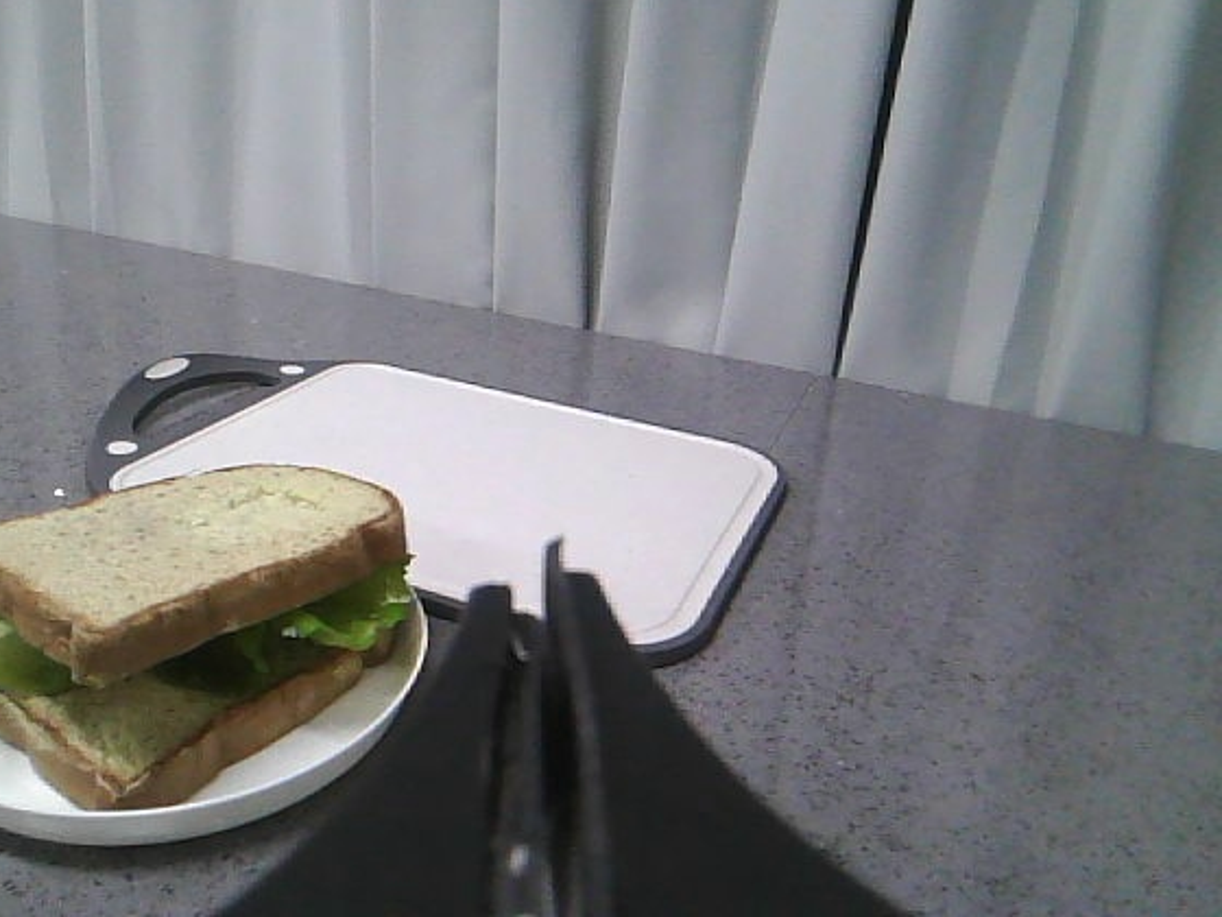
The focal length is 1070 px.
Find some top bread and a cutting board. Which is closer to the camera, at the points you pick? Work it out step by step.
Top bread: pixel (118, 579), depth ≈ 34.2 cm
Cutting board: pixel (657, 511), depth ≈ 55.0 cm
Comparison: 34.2 < 55.0
Closer to the camera: top bread
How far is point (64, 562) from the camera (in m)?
0.356
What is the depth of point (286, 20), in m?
0.901
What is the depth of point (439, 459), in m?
0.594
